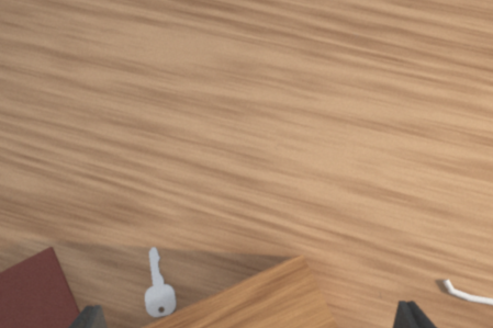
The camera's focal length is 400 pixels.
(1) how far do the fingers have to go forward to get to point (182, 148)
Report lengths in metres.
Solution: Something like 0.154 metres.
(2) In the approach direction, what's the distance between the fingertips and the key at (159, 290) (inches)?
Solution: 3.6 inches ahead.
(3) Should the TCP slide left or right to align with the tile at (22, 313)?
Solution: I'd say left.
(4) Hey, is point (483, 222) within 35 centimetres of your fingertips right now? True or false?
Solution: True
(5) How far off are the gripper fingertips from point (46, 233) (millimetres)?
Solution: About 189 millimetres from point (46, 233).
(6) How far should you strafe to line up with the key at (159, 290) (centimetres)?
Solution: From here, 5.7 centimetres left.
